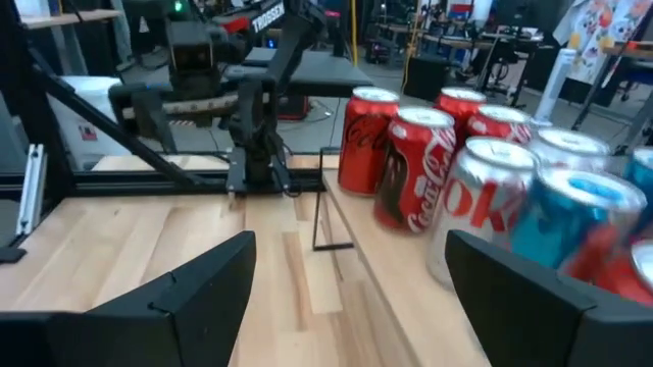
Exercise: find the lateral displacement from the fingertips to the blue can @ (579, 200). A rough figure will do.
right by 12cm
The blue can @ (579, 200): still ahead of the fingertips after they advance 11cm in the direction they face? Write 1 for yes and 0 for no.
0
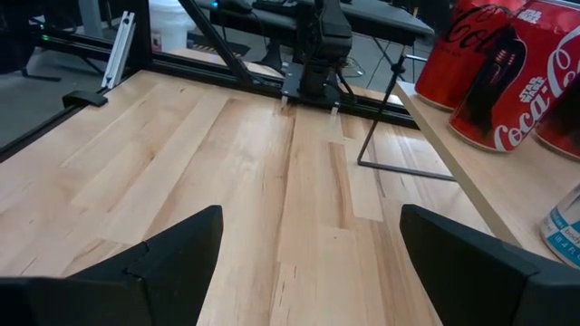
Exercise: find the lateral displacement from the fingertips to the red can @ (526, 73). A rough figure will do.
right by 18cm
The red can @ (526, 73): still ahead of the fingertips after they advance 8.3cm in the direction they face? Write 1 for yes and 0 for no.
1
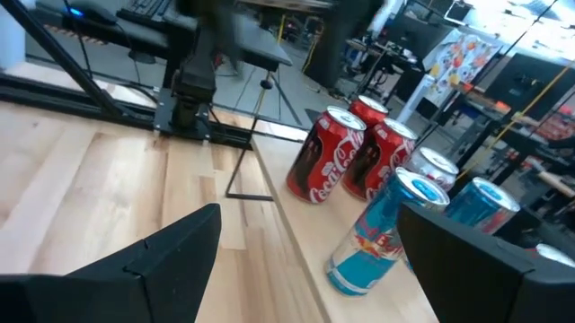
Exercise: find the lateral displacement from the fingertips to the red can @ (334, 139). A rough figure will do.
right by 5cm
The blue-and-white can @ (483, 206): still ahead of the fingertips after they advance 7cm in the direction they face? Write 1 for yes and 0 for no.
1
